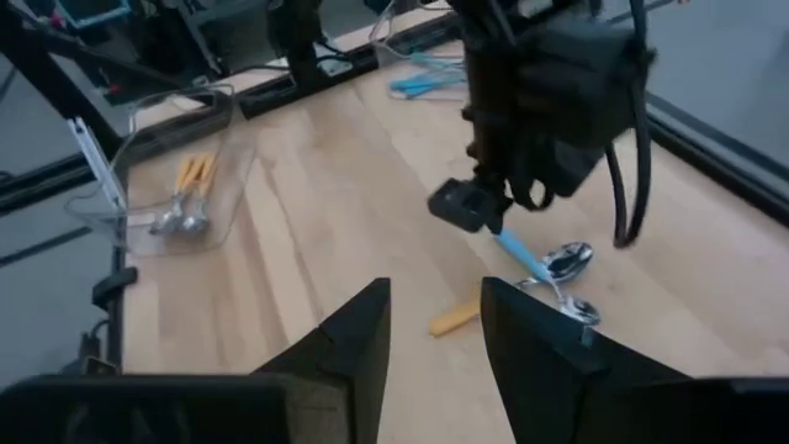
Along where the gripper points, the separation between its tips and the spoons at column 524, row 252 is 31.8 cm.
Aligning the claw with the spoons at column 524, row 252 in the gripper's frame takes 13.4 cm right and 13.2 cm down.
